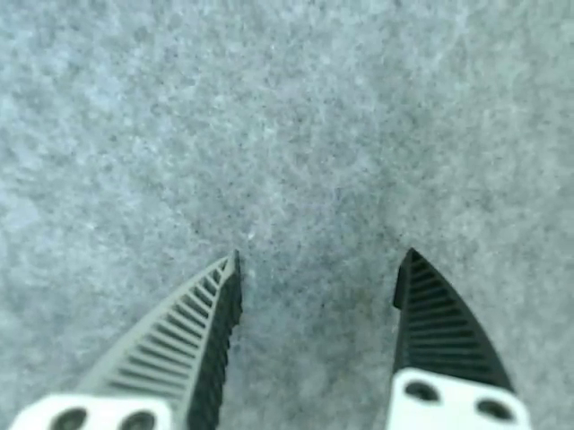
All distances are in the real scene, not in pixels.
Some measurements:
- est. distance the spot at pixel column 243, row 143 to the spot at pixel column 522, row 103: 10 cm.
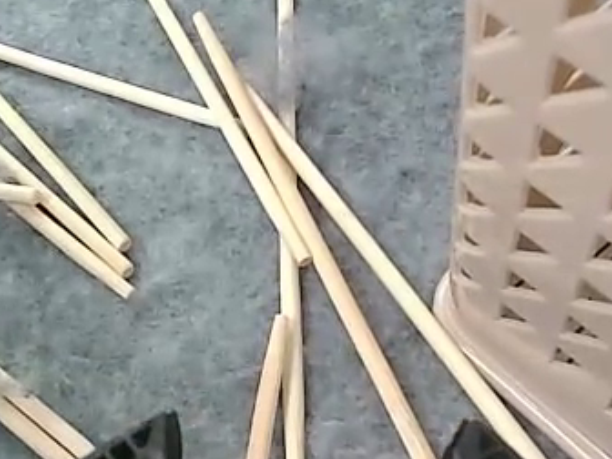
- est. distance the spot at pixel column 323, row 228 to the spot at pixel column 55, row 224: 9 cm.
